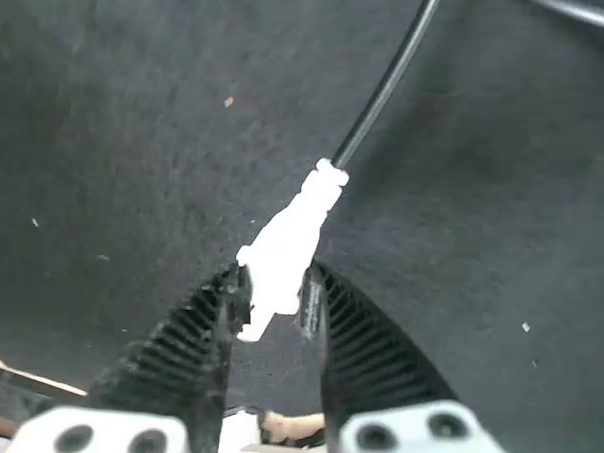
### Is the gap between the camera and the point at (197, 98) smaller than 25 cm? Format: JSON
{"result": true}

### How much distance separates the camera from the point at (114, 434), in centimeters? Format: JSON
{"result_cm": 7.4}

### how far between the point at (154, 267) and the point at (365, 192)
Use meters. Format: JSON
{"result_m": 0.091}

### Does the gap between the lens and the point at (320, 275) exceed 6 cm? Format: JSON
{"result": true}

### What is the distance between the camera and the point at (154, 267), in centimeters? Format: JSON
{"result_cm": 18.5}

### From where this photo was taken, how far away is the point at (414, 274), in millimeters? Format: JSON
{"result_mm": 180}

